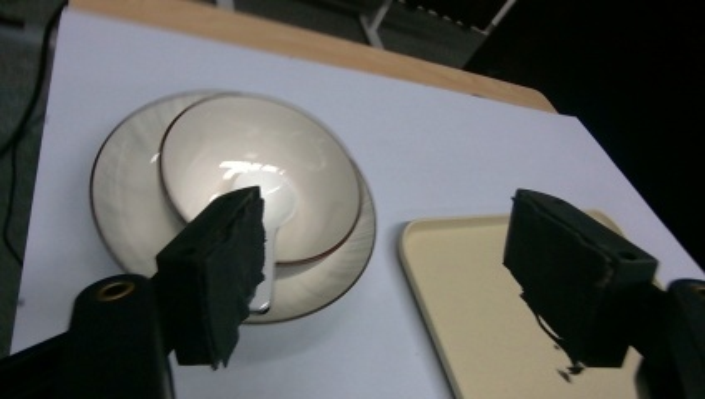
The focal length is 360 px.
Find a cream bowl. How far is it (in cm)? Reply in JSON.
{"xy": [241, 133], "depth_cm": 23.5}
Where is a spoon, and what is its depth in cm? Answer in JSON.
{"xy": [278, 193], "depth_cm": 25.3}
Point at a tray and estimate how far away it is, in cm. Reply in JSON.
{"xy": [502, 361], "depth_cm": 28.6}
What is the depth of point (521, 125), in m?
0.57
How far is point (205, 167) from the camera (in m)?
0.22
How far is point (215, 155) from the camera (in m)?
0.23
